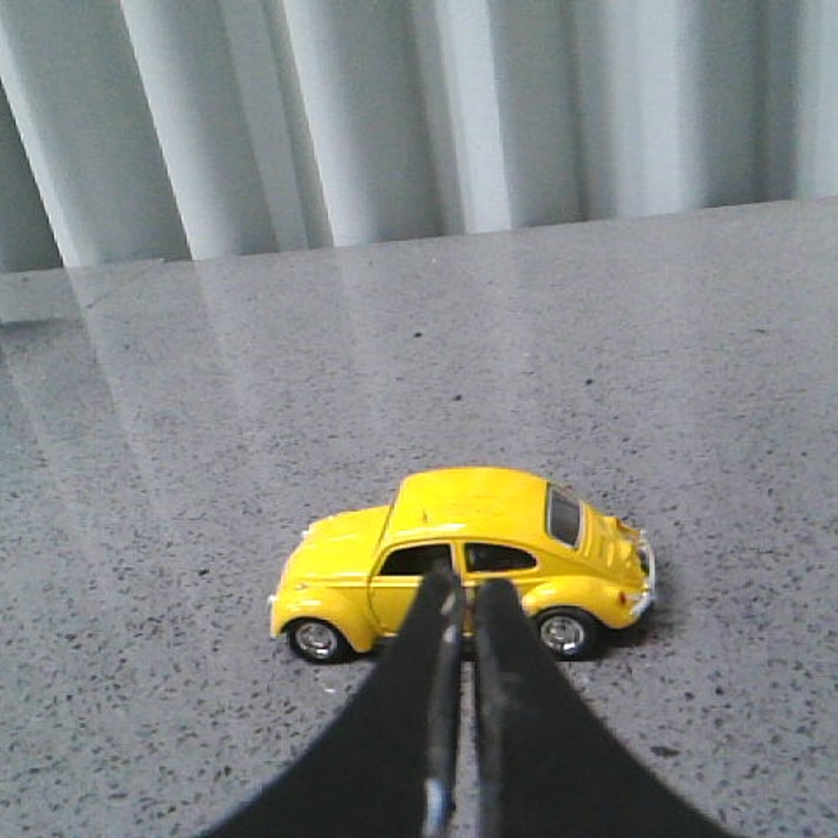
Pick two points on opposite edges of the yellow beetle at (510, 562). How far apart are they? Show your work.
Actual span ≈ 10.5 cm
Endpoints: (285, 566), (653, 561)
Span in the image = √((653 − 285)² + (566 − 561)²) = 368 px
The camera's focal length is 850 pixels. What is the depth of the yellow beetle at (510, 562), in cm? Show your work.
Depth = focal length × actual span / span in the image = 850 × 10.5 / 368 = 24.3 cm
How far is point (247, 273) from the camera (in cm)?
63.9
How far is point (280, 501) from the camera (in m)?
0.325
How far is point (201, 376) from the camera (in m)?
0.456
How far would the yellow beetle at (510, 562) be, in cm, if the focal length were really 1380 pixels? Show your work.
Depth = focal length × actual span / span in the image = 1380 × 10.5 / 368 = 39.4 cm
